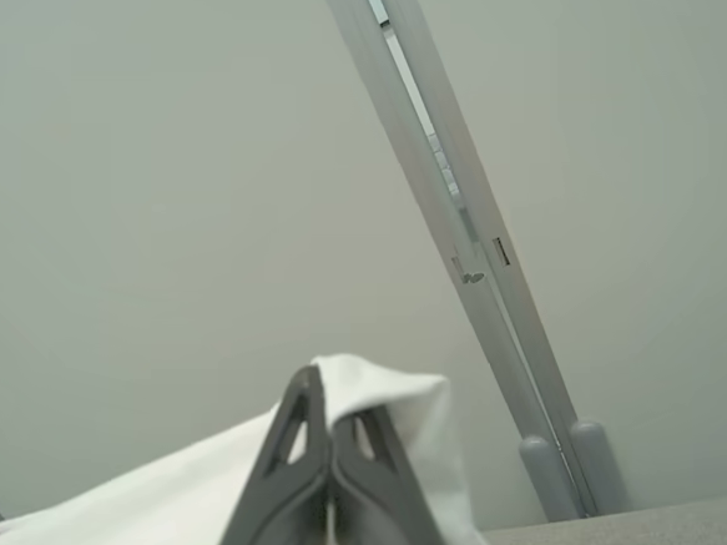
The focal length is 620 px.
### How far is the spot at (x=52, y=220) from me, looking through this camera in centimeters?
55.8

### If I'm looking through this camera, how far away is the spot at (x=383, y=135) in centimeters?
52.0

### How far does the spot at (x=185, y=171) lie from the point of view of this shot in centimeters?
52.7

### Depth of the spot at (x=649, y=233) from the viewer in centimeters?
48.8

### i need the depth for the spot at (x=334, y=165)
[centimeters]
53.0

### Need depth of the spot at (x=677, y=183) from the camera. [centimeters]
46.9

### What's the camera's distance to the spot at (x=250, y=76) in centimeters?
48.3

